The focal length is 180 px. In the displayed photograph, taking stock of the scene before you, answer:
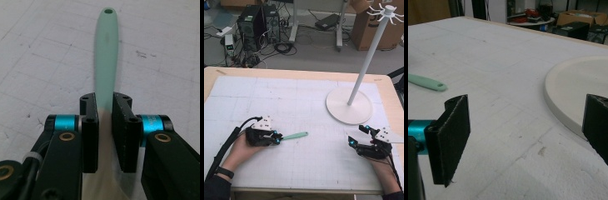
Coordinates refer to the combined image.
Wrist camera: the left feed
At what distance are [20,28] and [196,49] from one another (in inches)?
5.84

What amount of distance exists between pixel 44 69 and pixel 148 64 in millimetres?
78

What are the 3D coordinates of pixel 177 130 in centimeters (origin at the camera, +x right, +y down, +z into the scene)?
(4.7, 1.9, 11.4)

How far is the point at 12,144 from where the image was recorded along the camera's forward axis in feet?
0.330

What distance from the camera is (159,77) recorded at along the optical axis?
5.32 inches

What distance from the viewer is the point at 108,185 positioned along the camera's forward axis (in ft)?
0.274

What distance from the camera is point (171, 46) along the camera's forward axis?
6.02 inches

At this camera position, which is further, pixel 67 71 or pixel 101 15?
pixel 101 15

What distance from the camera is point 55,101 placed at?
11.7 centimetres

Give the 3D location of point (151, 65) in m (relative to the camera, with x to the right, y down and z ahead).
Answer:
(0.038, -0.026, 0.140)

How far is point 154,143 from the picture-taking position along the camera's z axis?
0.217 feet

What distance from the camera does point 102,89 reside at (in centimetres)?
11.3

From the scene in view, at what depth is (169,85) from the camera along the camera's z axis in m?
0.132

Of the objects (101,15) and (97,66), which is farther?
(101,15)

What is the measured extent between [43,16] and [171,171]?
0.162 meters

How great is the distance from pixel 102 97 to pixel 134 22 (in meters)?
0.095

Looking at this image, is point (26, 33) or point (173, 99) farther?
point (26, 33)
